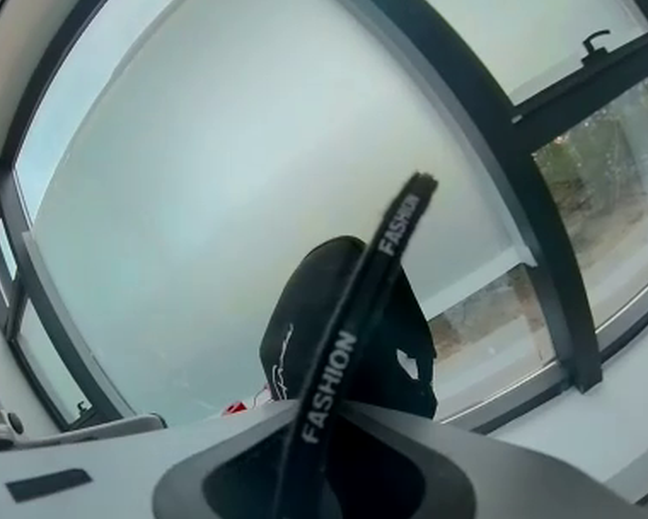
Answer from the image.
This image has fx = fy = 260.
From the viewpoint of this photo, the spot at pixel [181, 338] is 78.2cm away.
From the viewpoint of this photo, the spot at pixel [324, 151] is 60.0cm away.
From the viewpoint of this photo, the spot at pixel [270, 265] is 67.8cm away.
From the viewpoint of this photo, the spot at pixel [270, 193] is 64.3cm away.
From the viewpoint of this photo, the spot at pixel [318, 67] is 56.3cm away.
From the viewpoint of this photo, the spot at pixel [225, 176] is 65.5cm away.
